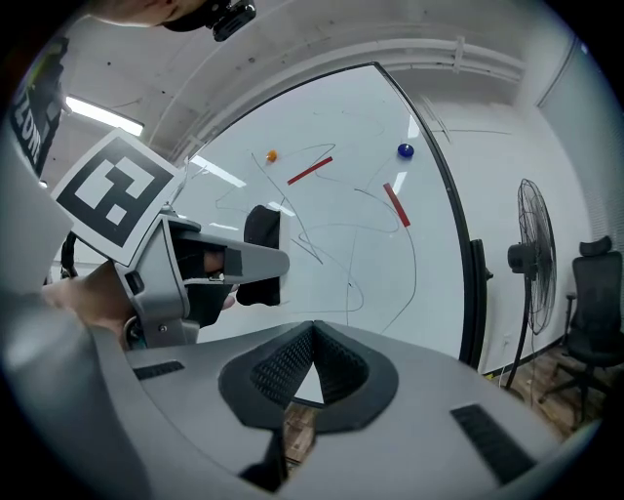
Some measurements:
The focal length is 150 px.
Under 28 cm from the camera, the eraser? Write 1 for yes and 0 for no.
1
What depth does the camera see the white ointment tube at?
There isn't a white ointment tube in this view.
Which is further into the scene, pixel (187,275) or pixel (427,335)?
Pixel (427,335), I'd say.
